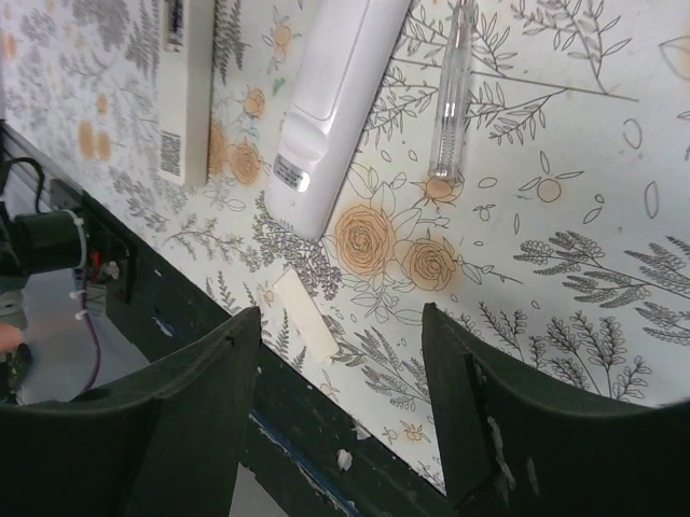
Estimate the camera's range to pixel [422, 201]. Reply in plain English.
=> Around 207 millimetres.
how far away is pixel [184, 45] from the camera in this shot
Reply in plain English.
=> I'd say 269 millimetres.
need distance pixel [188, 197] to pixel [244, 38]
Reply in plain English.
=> I'd say 128 millimetres.
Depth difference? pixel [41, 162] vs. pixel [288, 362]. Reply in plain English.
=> by 233 millimetres
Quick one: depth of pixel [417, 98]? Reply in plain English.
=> 199 millimetres or so.
